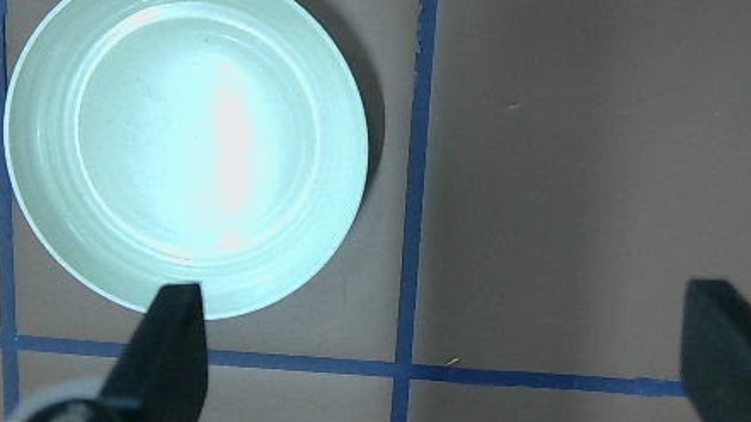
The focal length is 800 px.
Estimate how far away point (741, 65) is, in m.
0.428
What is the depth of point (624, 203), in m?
0.446
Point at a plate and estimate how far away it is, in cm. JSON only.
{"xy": [188, 125], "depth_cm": 44.2}
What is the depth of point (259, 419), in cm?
48.3
